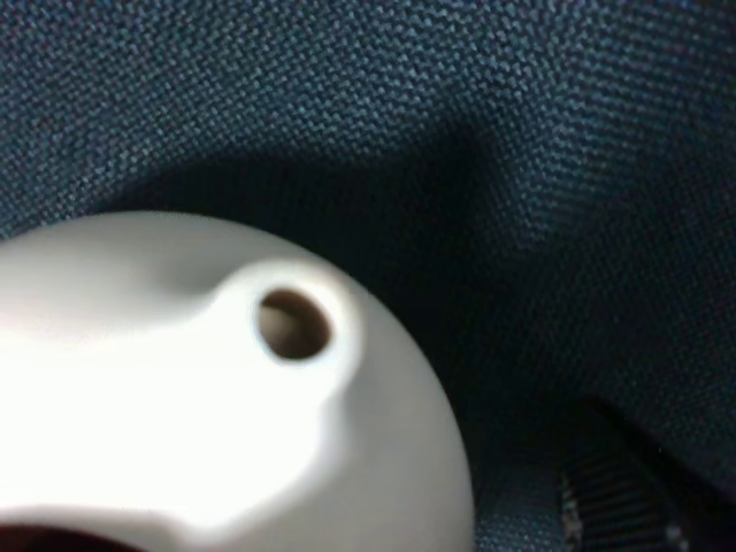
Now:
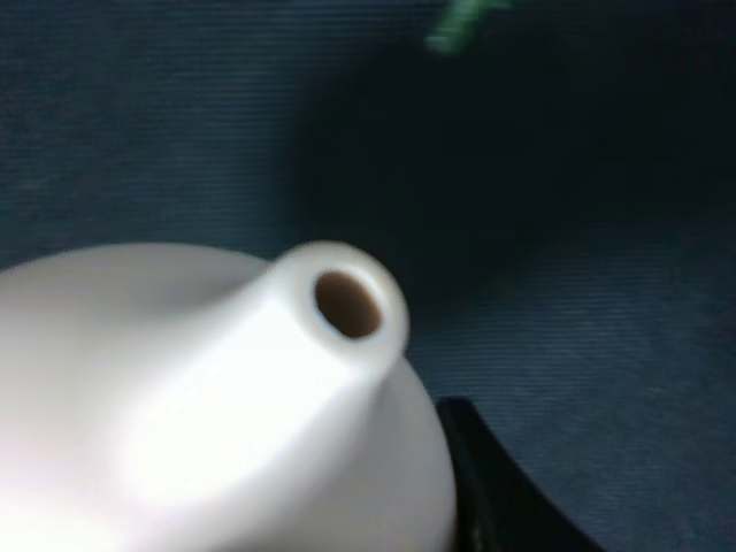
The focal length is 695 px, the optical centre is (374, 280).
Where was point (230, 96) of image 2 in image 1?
out of view
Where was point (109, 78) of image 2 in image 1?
out of view
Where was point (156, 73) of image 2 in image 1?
out of view
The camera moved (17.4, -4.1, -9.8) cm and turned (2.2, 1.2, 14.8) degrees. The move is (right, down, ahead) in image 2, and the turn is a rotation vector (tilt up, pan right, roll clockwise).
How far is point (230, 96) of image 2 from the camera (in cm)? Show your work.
Match in image 1: out of view, so can't triangulate
Depth ≈ 19.4 cm
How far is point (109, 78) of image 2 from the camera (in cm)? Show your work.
Match in image 1: out of view, so can't triangulate
Depth ≈ 19.2 cm
